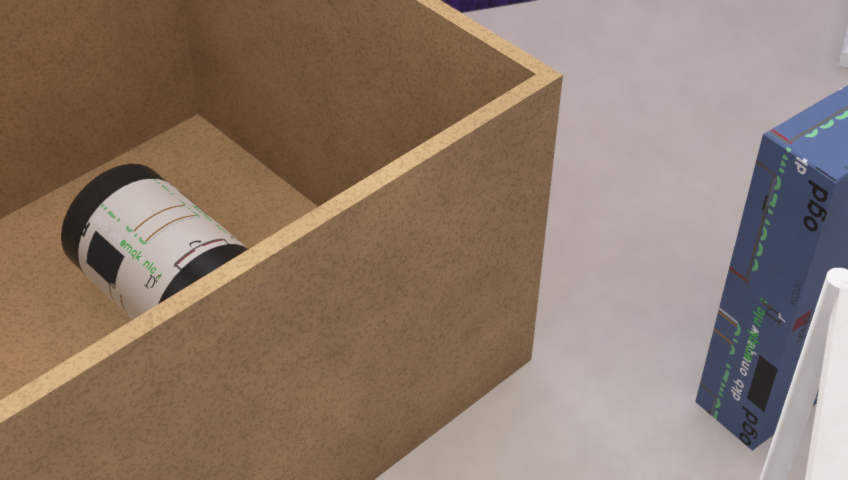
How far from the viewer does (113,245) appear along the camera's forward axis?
609 mm

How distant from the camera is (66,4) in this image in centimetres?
65.1

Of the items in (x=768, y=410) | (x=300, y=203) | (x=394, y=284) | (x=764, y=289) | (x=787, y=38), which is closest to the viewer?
(x=394, y=284)

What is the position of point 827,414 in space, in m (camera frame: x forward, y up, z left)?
(0.341, -0.045, -0.103)

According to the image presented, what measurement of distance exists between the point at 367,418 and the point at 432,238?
8.8cm

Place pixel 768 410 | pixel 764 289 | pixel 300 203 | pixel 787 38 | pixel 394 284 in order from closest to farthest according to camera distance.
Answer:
pixel 394 284 → pixel 764 289 → pixel 768 410 → pixel 300 203 → pixel 787 38

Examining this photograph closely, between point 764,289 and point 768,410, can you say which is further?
point 768,410

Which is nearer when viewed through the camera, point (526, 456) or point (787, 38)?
point (526, 456)

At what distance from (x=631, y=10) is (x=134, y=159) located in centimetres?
32.7

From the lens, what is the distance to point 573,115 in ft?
2.52

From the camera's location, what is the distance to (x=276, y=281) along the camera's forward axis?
0.45m

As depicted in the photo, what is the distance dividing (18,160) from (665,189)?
0.34 metres

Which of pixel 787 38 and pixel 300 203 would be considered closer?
pixel 300 203

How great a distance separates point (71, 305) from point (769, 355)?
33.1cm

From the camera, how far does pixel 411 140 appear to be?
23.83 inches

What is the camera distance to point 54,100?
0.68 m

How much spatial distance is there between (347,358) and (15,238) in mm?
252

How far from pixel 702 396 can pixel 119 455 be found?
284 millimetres

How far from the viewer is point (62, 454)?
0.42 m

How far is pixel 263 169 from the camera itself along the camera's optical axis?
0.72 meters

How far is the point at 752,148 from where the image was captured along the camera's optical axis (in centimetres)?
74.8

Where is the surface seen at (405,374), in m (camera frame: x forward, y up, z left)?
(0.554, -0.056, 0.008)

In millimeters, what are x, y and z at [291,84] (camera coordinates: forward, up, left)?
(662, 77, 66)
